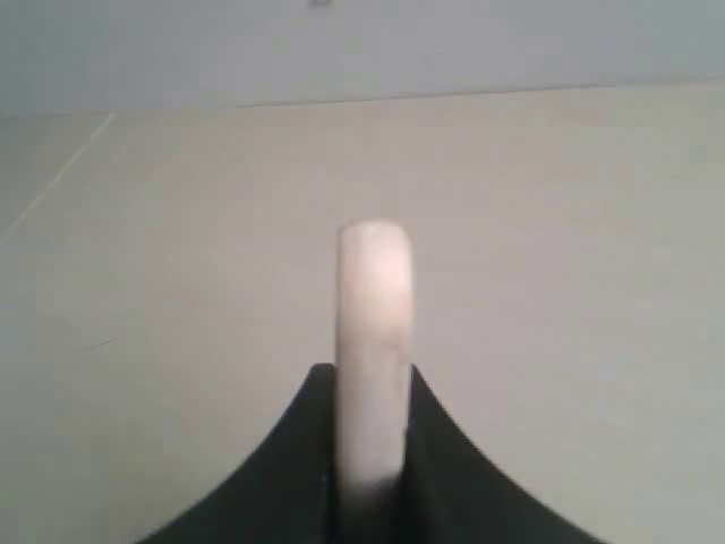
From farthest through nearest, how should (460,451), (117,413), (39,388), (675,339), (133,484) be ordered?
(39,388) → (117,413) → (133,484) → (675,339) → (460,451)

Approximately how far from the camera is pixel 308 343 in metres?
0.463

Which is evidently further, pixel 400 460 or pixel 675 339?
pixel 675 339

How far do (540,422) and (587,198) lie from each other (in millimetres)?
178

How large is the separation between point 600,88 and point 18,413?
64.0 centimetres

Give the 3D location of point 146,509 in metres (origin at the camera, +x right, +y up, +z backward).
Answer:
(-0.165, -0.199, -0.433)

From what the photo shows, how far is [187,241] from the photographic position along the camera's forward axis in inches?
24.73

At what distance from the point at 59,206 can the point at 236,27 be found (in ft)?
1.314

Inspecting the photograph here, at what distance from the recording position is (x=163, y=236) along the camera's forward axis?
0.655m

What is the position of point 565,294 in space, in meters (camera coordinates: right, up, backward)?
(0.143, -0.031, -0.390)

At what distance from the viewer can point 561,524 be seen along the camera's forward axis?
66mm

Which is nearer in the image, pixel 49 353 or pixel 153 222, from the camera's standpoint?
pixel 49 353

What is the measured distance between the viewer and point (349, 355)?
0.274 ft

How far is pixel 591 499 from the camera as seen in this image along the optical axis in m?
0.311

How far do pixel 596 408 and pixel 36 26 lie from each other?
2.940 feet

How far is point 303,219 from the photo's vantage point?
1.849ft

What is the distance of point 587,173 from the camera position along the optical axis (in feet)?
1.453

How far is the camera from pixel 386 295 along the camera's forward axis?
8.2 cm

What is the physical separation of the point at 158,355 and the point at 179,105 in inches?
17.45

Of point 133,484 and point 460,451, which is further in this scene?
point 133,484

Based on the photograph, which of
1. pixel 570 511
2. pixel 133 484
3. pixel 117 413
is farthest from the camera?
pixel 117 413

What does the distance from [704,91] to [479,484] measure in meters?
0.471

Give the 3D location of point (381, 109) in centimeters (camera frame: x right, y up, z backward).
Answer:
(2.2, 15.6, -61.8)
